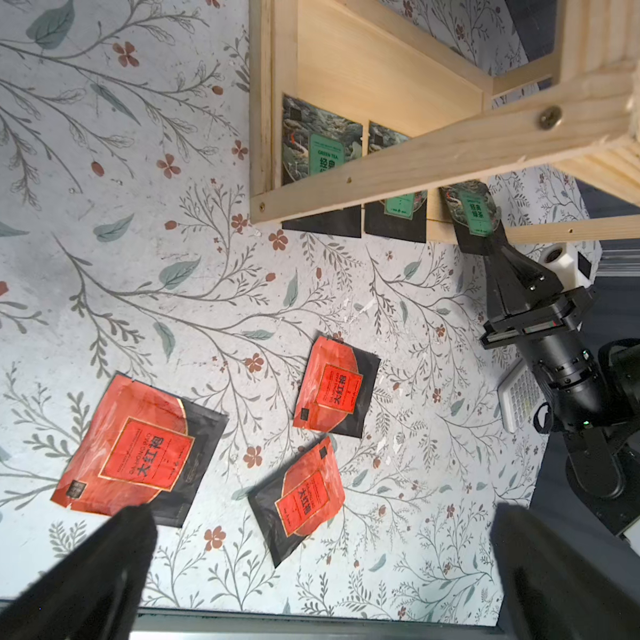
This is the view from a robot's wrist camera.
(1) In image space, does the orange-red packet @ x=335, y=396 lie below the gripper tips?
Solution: No.
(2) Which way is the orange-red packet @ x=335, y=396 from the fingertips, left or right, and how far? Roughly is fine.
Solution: Right: 16 millimetres.
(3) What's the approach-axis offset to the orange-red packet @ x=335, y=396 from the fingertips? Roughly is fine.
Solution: Roughly 209 millimetres.
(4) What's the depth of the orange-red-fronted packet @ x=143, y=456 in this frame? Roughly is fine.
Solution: Roughly 242 millimetres.
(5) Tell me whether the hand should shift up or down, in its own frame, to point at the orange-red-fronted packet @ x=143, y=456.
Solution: Down.
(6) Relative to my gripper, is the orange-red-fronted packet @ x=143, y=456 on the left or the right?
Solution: Left.
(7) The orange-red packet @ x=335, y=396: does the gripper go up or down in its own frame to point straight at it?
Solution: Down.
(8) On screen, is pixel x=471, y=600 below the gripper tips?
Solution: Yes.
